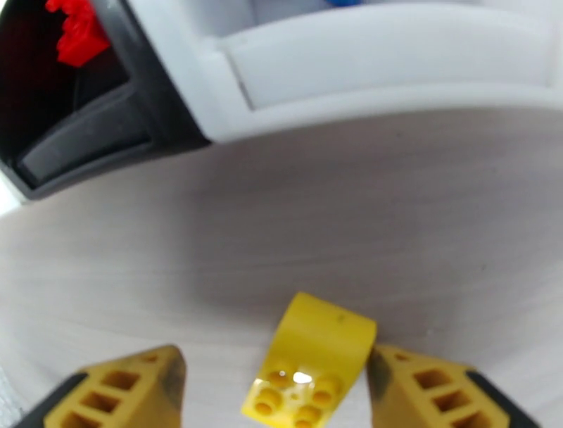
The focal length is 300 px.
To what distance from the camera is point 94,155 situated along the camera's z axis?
88mm

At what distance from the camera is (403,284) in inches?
3.67

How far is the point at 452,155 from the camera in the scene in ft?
0.279

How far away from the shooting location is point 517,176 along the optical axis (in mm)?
77

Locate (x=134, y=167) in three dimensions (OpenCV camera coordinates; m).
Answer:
(-0.067, -0.023, 0.123)

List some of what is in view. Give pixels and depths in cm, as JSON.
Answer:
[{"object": "yellow curved lego", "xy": [313, 352], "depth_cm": 8.2}]

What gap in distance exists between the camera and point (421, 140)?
0.088 metres

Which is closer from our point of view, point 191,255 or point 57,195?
point 191,255

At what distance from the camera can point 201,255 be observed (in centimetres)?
11.5

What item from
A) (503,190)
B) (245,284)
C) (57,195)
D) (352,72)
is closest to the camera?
(352,72)

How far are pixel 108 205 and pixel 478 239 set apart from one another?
0.164 meters

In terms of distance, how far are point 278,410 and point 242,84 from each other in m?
0.098

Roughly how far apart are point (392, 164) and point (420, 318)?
56 mm

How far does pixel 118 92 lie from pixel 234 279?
0.079 metres

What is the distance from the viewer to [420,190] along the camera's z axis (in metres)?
0.090

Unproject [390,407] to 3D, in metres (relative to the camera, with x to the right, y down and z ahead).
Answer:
(0.033, 0.056, 0.066)

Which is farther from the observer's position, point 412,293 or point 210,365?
point 210,365

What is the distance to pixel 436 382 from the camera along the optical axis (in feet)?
0.217
